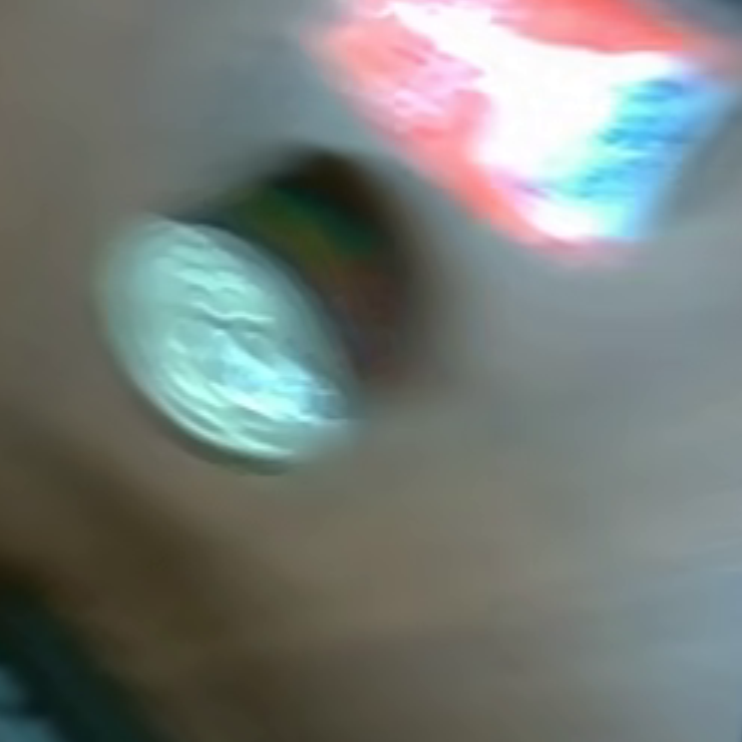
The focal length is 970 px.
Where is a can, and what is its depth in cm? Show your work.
Location: (255, 282)
Edge pixels: (218, 199), (320, 454)
Span in the image = sqrt((320 - 218)^2 + (454 - 199)^2) = 275 px
Real span ≈ 7.0 cm
Depth = focal length * real span / span in the image = 970 * 7.0 / 275 = 24.7 cm
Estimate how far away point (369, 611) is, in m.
0.325
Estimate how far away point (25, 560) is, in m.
0.501
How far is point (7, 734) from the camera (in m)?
0.442
